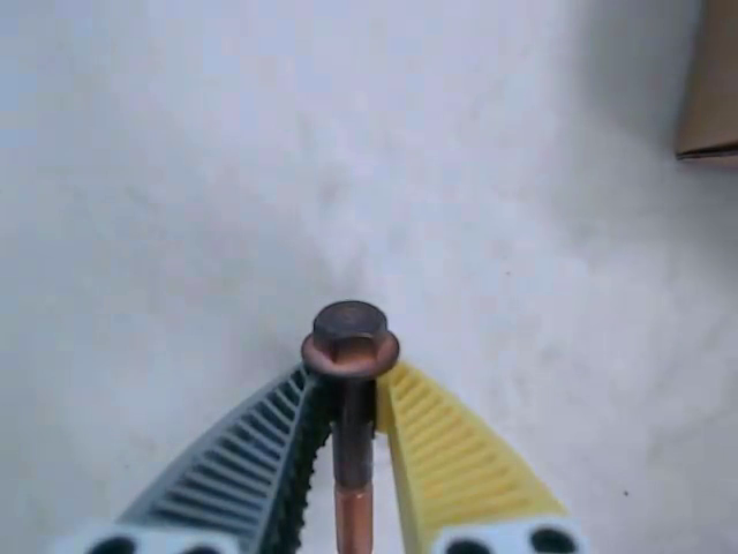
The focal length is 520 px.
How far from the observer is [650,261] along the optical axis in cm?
15.3

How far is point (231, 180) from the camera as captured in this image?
0.517ft

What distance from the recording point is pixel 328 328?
0.116m

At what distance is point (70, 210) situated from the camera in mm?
160

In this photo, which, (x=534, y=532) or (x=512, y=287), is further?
(x=512, y=287)

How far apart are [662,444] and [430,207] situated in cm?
9.9

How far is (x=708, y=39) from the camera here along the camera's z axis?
0.451 ft

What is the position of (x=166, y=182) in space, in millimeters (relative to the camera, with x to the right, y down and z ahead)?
(-62, -29, 159)

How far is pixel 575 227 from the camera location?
6.05 inches

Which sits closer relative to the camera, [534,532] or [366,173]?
[534,532]

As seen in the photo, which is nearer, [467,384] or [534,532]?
[534,532]

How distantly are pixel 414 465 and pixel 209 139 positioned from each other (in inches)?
4.47

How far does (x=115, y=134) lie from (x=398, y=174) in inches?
3.40

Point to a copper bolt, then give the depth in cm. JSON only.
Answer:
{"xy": [352, 347], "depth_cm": 11.4}

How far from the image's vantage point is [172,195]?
0.521ft

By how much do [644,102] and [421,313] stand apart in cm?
8.8

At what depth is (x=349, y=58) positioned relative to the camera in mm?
154

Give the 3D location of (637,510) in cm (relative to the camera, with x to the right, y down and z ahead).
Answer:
(8.1, 7.0, 15.8)
